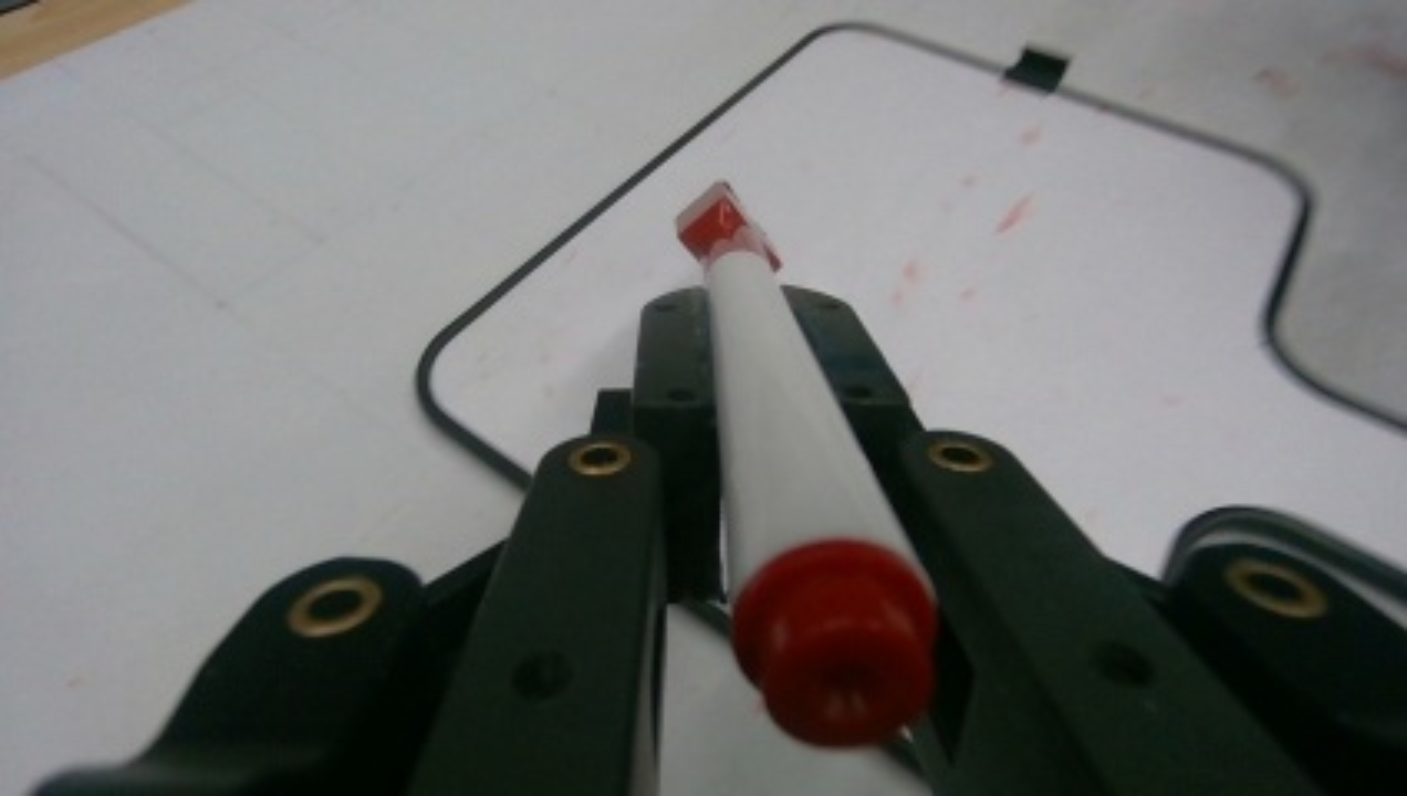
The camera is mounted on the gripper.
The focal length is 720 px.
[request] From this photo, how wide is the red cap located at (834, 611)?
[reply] 1.6 cm.
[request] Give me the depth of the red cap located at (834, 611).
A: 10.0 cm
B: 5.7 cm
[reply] B
